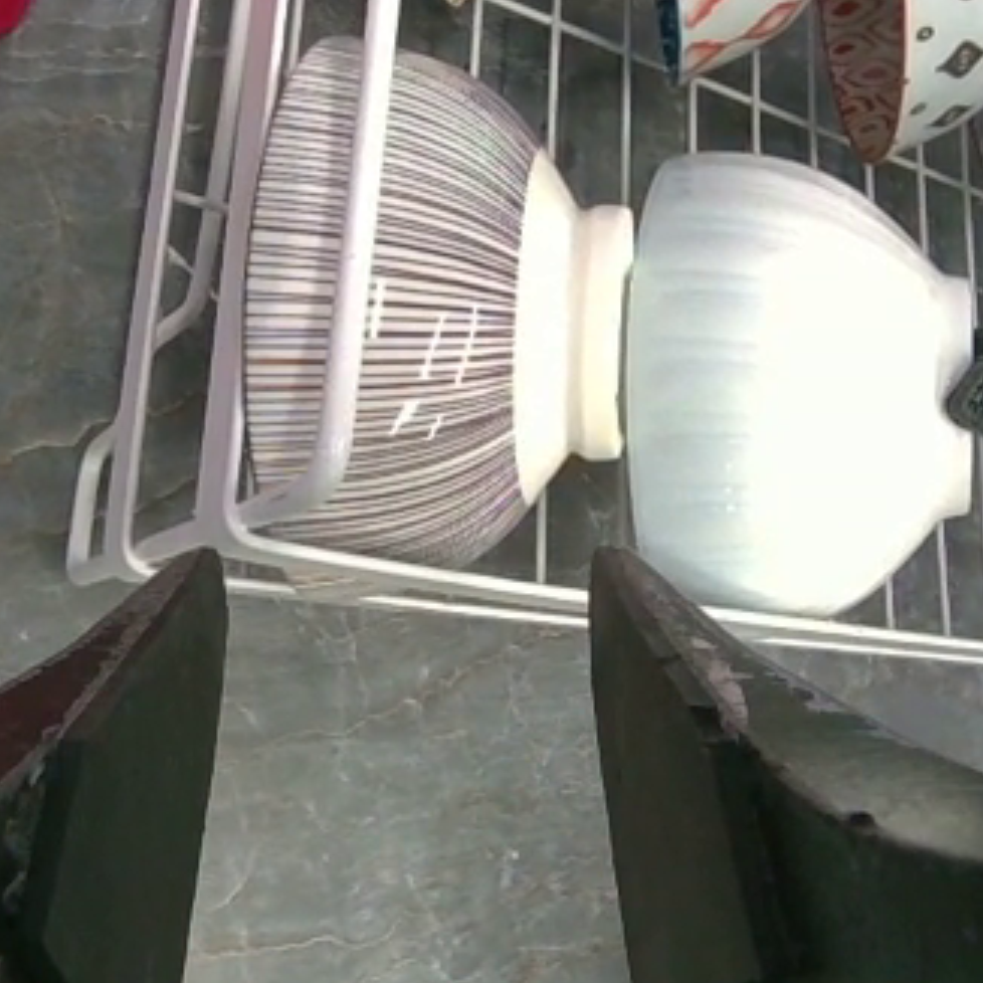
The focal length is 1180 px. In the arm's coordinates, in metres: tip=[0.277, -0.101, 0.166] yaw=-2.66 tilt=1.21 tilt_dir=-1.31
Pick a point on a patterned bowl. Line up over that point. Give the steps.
Patterned bowl: pixel (486, 381)
Where the gripper would land: (84, 659)
Error right in the image ≈ 0.032 m
Error up in the image ≈ 0.038 m
Image right, in the arm's axes = (cos(yaw), sin(yaw)) = (cos(-2.66), sin(-2.66)) = (-0.886, -0.463)
Image up, in the arm's axes = (-sin(yaw), cos(yaw)) = (0.463, -0.886)
Move = error right × image right + error up × image up = 0.032 × (-0.886, -0.463) + 0.038 × (0.463, -0.886) = (-0.011, -0.048) m
Target = tip + move = (0.277, -0.101) + (-0.011, -0.048) = (0.266, -0.149) m
Length of the move = √((-0.011)² + (-0.048)²) = 0.049 m
Already lined up (within 0.02 m)? 0.049 ≥ 0.02, so no
